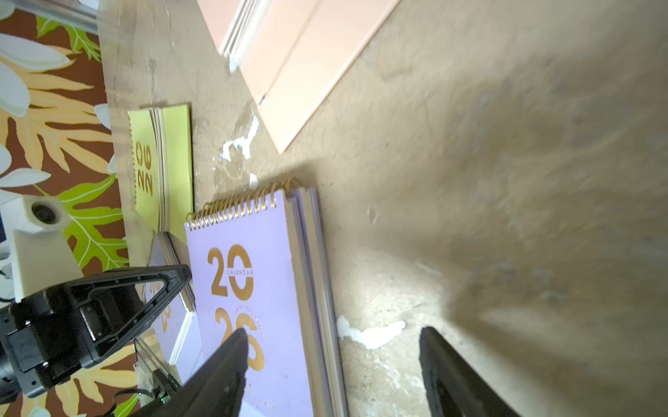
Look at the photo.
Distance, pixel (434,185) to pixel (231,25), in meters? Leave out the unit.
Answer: 0.200
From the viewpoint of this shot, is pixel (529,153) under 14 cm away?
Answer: yes
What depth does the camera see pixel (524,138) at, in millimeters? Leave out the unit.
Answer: 82
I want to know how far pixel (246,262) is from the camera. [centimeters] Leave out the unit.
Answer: 15.5
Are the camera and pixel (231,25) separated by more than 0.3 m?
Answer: no
